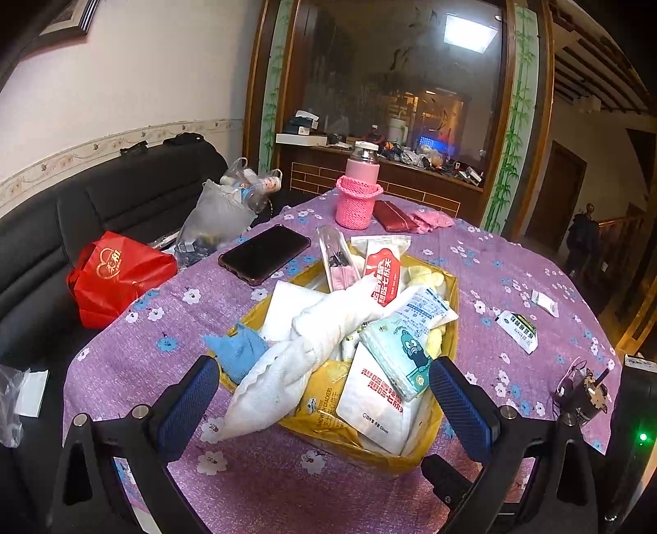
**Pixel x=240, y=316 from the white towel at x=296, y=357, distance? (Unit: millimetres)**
136 millimetres

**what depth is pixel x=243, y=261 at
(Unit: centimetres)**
35.3 centimetres

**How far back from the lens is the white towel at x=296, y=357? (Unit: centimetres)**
16.8 centimetres

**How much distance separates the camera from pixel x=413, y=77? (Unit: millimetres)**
986 millimetres

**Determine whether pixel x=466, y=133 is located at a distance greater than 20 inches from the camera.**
yep

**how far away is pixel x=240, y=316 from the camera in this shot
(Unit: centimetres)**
27.9 centimetres

